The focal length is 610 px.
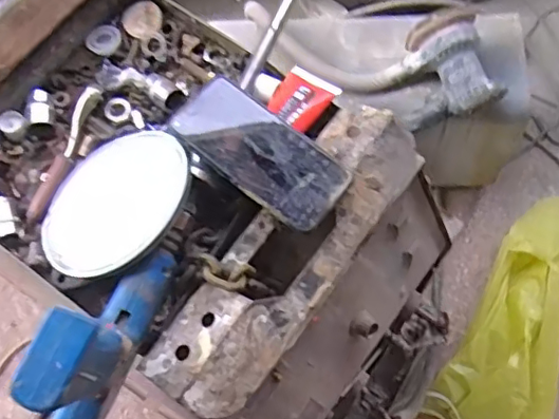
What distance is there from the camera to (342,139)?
57.8cm

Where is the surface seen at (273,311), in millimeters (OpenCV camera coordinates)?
(-5, 87, 522)

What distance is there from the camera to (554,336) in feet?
4.19

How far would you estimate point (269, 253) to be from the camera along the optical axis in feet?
1.99

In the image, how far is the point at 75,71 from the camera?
664 millimetres

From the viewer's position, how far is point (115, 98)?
0.65 meters

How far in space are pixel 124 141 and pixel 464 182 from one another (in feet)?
3.30

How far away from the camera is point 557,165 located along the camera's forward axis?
151.6 cm

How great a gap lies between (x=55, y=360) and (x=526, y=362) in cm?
109.8

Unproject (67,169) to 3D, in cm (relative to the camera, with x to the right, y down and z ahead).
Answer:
(-20.6, -3.9, 60.8)

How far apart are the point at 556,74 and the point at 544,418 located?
2.869ft

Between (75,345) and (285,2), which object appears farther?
(285,2)

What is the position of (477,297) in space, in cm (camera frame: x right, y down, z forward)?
(46.4, 20.6, 142.0)

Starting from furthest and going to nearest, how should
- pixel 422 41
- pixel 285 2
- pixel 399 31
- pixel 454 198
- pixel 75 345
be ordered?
pixel 454 198
pixel 399 31
pixel 422 41
pixel 285 2
pixel 75 345

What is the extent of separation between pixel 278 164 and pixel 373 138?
9.8cm

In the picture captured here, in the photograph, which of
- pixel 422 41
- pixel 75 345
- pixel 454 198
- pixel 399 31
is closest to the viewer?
pixel 75 345

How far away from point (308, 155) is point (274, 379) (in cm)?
22.6

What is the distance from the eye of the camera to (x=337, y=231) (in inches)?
21.61

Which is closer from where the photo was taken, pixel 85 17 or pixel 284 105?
pixel 284 105

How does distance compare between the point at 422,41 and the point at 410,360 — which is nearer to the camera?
the point at 422,41

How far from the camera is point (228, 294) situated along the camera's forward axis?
0.53m

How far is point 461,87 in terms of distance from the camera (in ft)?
3.65

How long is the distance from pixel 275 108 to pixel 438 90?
66.0cm
